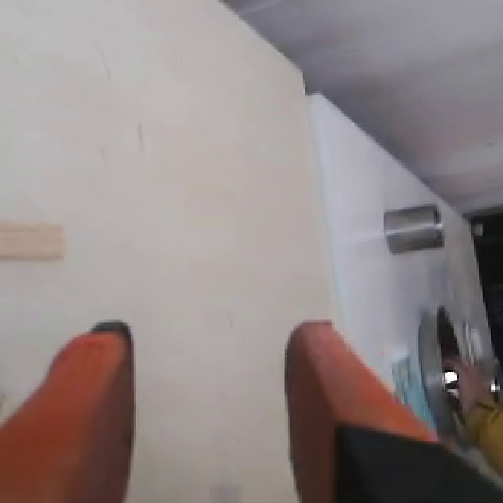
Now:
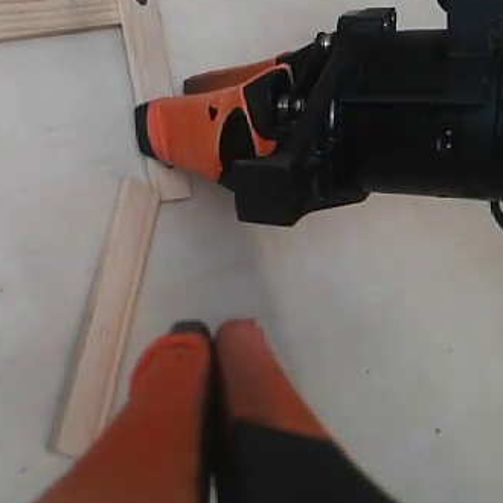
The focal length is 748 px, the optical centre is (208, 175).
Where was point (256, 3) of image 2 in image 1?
[134, 252]
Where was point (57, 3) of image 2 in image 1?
out of view
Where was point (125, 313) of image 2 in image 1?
out of view
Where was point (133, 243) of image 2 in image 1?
hidden
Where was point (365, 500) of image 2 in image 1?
on the gripper
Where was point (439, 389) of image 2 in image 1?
out of view
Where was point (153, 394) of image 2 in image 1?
on the gripper
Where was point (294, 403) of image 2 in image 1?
on the gripper
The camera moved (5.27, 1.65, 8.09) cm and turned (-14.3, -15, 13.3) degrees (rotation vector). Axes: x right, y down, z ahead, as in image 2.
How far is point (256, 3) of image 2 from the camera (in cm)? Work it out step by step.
Same point in image 1: (134, 252)
Lens distortion: small
Corrected for the turn = (134, 252) rotated by (14.3, 15, -13.3) degrees = (329, 57)
Disparity in x = 329 - 256 = 73 px
Pixels from centre = 329 - 208 = 121 px
Depth = (focal length * move right - pixels from centre * move ahead) / disparity = (748 * 5.27 - 121 * 8.09) / 73 = (3941.96 - 978.89) / 73 = 2963.07 / 73 = 40.6 cm
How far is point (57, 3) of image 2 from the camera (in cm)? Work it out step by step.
Same point in image 1: out of view, so can't triangulate
Depth ≈ 30.7 cm
